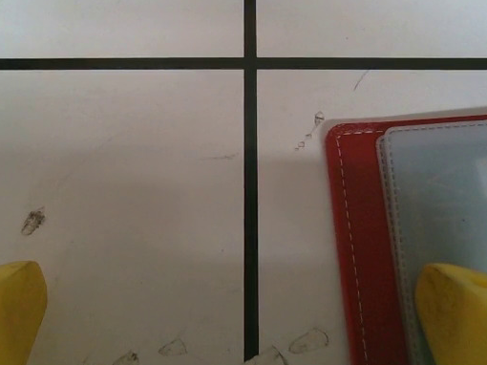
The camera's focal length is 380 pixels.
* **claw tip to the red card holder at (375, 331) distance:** 4.1 cm
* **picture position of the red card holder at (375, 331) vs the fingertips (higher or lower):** lower
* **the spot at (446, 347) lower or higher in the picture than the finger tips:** lower
